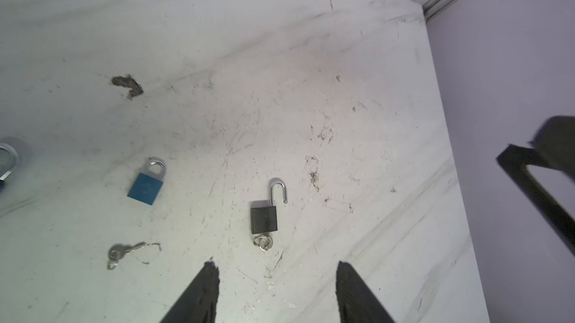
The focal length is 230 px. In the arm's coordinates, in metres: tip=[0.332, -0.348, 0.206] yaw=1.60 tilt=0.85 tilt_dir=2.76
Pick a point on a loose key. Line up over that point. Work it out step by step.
Loose key: at (120, 252)
Spot straight below the gripper: (211, 243)
Error right in the image ≈ -0.085 m
Error up in the image ≈ -0.005 m
Image right, in the arm's axes = (cos(yaw), sin(yaw)) = (cos(1.60), sin(1.60)) = (-0.029, 1.000)
Image up, in the arm's axes = (-sin(yaw), cos(yaw)) = (-1.000, -0.029)
Move = error right * image right + error up * image up = -0.085 * (-0.029, 1.000) + (-0.005) * (-1.000, -0.029) = (0.007, -0.085) m
Goal = tip + move = (0.332, -0.348) + (0.007, -0.085) = (0.339, -0.433) m
Length of the move = sqrt(0.007^2 + (-0.085)^2) = 0.085 m
Already lined up (within 0.02 m)? 0.085 >= 0.02, so no
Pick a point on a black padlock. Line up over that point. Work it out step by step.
Black padlock: at (263, 220)
Spot straight below the gripper: (211, 243)
Error right in the image ≈ 0.057 m
Error up in the image ≈ 0.022 m
Image right, in the arm's axes = (cos(yaw), sin(yaw)) = (cos(1.60), sin(1.60)) = (-0.029, 1.000)
Image up, in the arm's axes = (-sin(yaw), cos(yaw)) = (-1.000, -0.029)
Move = error right * image right + error up * image up = 0.057 * (-0.029, 1.000) + 0.022 * (-1.000, -0.029) = (-0.024, 0.056) m
Goal = tip + move = (0.332, -0.348) + (-0.024, 0.056) = (0.308, -0.292) m
Length of the move = sqrt((-0.024)^2 + 0.056^2) = 0.061 m
Already lined up (within 0.02 m)? 0.061 >= 0.02, so no
